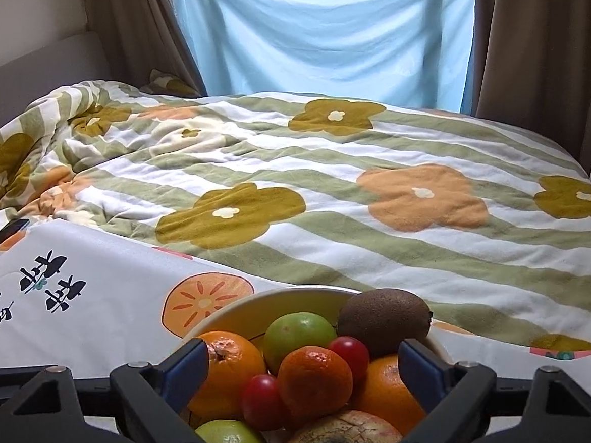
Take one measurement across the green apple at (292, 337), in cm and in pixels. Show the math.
True size ≈ 4.7 cm
Edge pixels: (263, 354), (325, 320)
Apparent size = √((325 - 263)² + (354 - 320)²) = 71 px
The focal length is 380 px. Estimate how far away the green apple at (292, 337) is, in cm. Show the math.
Depth = focal length × true size / apparent size = 380 × 4.7 / 71 = 25.2 cm
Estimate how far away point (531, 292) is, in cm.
52.7
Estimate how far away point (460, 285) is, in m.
0.564
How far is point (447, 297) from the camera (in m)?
0.549
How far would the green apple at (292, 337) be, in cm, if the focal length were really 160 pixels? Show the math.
Depth = focal length × true size / apparent size = 160 × 4.7 / 71 = 10.6 cm
